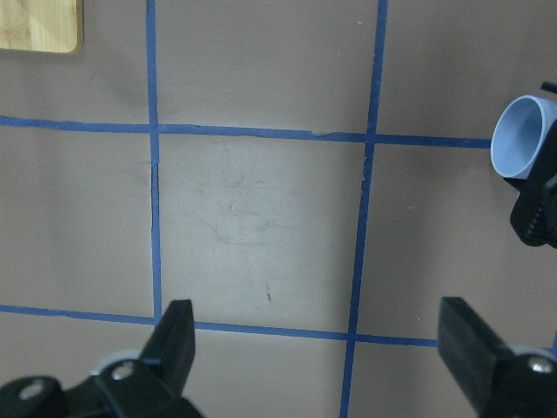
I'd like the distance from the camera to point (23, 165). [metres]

roughly 0.481 metres

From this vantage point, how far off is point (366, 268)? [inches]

roughly 18.6 inches

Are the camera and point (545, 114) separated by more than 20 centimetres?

yes

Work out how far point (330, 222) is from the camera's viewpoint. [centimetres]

roughly 46.3 centimetres

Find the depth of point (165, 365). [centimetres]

roughly 11.3 centimetres

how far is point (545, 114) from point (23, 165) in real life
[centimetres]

roughly 54.4 centimetres

